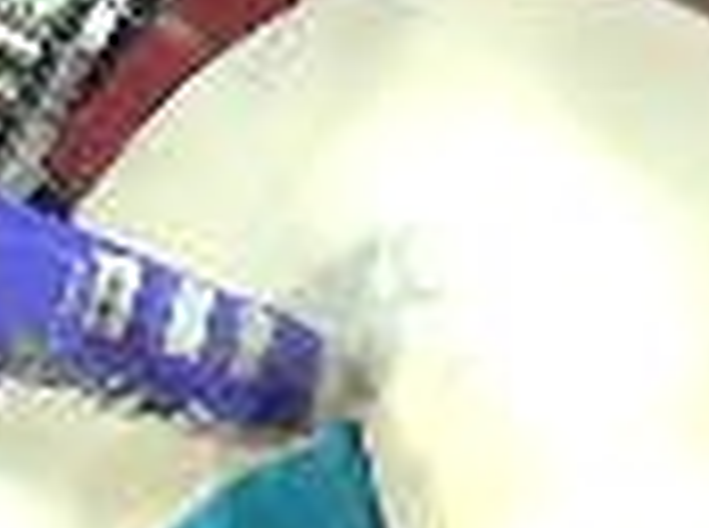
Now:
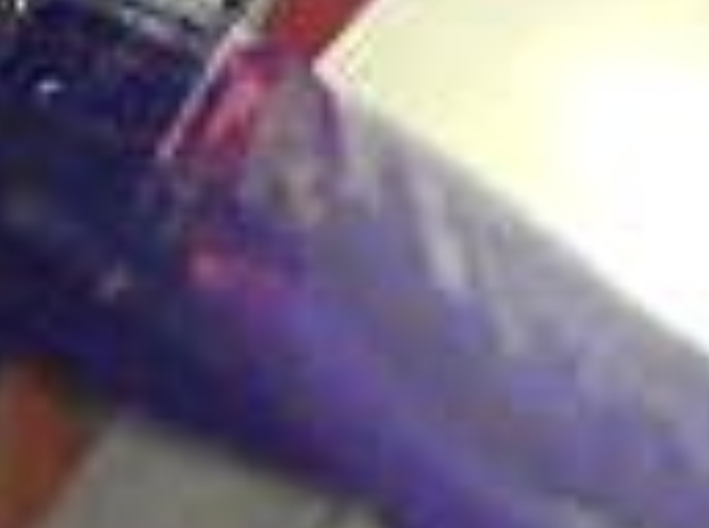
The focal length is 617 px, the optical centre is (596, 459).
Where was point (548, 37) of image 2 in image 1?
[189, 208]
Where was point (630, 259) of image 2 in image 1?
hidden
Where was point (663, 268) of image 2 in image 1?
hidden
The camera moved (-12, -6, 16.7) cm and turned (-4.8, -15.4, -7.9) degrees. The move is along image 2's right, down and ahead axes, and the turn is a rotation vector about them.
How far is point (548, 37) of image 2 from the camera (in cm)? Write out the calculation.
Same point in image 1: (189, 208)
Lens distortion: too large to triangulate
Depth ~ 19.9 cm
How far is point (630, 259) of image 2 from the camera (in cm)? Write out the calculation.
Same point in image 1: hidden, so can't triangulate
Depth ~ 14.7 cm
